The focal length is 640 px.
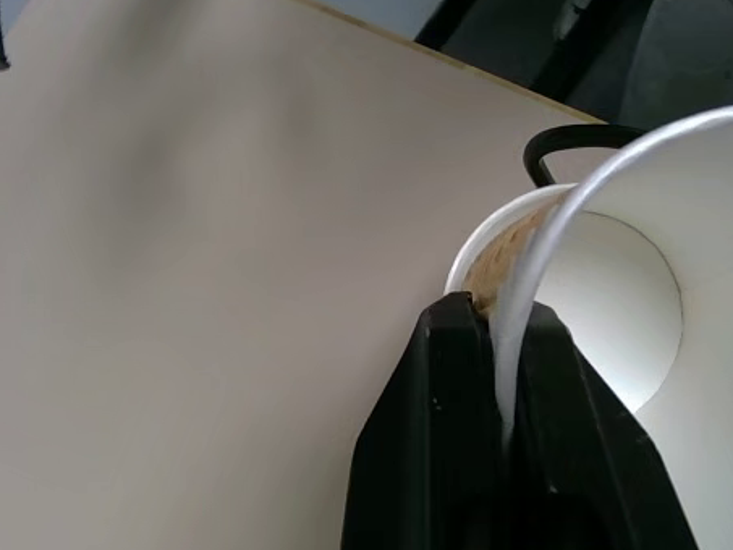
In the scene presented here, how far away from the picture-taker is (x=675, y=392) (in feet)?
0.476

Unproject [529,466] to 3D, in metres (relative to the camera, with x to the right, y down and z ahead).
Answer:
(0.016, 0.018, 0.061)

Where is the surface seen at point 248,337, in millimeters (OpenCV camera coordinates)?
(-63, 34, 351)

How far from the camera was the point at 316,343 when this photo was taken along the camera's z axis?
330 mm

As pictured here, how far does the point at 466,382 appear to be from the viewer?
66 mm

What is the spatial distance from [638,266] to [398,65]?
24.0 cm

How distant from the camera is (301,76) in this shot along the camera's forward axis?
0.378m

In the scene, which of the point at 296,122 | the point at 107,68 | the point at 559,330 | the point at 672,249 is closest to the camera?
the point at 559,330

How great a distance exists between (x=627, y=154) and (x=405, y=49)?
0.306 meters

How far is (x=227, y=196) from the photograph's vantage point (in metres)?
0.383

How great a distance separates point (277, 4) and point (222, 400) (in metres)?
0.245

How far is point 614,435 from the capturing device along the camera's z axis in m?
0.062

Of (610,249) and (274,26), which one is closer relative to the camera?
(610,249)

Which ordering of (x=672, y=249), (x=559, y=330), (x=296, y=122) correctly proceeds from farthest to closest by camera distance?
(x=296, y=122) > (x=672, y=249) > (x=559, y=330)

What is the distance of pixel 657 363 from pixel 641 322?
0.035ft

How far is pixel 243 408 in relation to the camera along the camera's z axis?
34.1cm

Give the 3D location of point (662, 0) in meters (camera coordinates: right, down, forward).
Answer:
(0.212, -0.197, 0.438)

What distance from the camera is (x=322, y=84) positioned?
1.215 feet

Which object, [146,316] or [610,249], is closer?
[610,249]

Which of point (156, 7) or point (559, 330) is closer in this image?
point (559, 330)

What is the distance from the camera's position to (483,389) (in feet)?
0.215

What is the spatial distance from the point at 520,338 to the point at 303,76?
33.6 centimetres

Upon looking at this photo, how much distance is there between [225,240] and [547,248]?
12.60 inches
